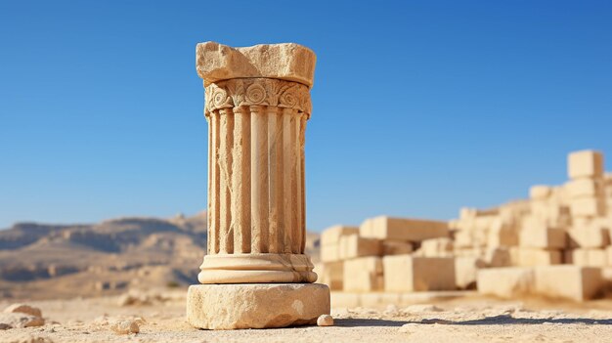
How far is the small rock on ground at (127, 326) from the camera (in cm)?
574.2
